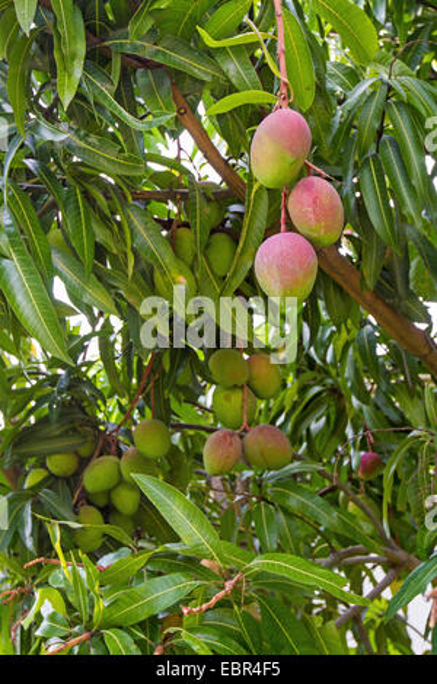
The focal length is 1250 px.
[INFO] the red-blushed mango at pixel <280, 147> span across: 0.2 ft
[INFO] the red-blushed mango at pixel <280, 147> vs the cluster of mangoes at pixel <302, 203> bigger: the cluster of mangoes
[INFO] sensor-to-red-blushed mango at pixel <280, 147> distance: 4.7 ft
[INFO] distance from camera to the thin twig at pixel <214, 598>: 5.0 ft
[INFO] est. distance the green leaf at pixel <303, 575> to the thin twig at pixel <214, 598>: 0.4 ft
